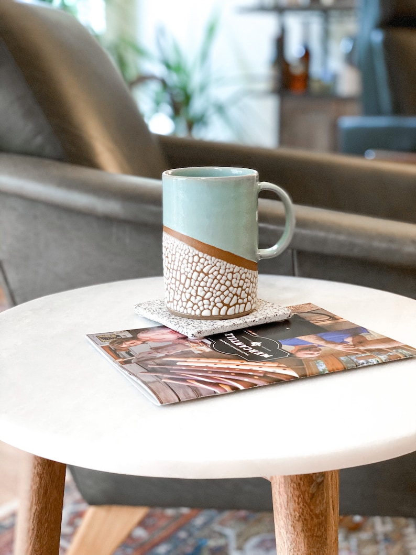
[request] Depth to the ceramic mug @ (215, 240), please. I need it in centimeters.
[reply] Approximately 78.7 cm
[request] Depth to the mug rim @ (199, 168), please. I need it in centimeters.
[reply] Approximately 83.9 cm
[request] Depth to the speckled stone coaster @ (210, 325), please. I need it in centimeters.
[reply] Approximately 77.5 cm
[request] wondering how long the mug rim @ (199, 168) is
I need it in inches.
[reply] Approximately 3.2 in
